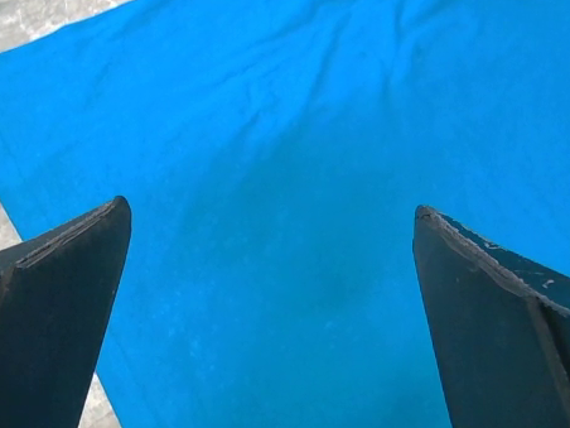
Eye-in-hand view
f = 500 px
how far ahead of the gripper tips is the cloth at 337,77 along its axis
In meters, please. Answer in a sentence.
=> Projected onto the approach axis, the distance from the fingertips to the cloth at 337,77 comes to 0.222 m.
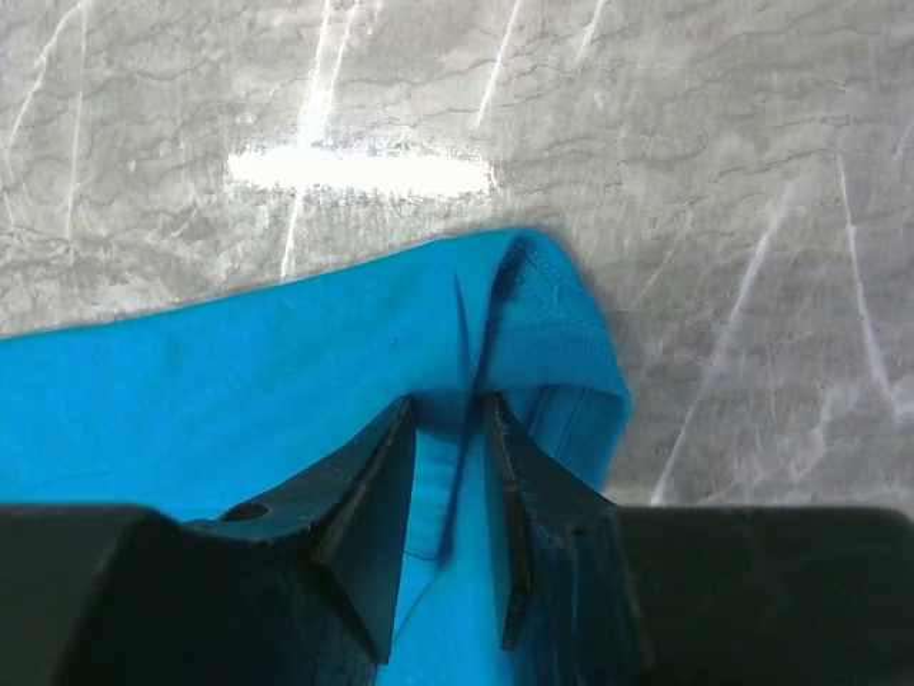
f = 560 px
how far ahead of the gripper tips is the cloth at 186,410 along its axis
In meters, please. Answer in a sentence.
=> Projected onto the approach axis, the distance from the fingertips to the cloth at 186,410 comes to 0.016 m.
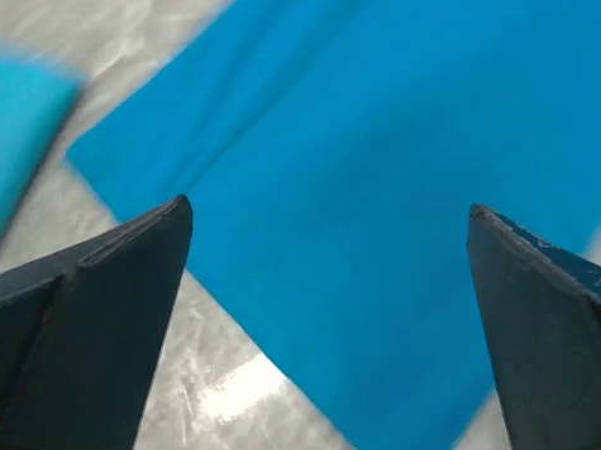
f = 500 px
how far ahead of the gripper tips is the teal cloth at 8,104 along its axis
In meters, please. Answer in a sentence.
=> Projected onto the approach axis, the distance from the fingertips to the teal cloth at 8,104 comes to 0.193 m.
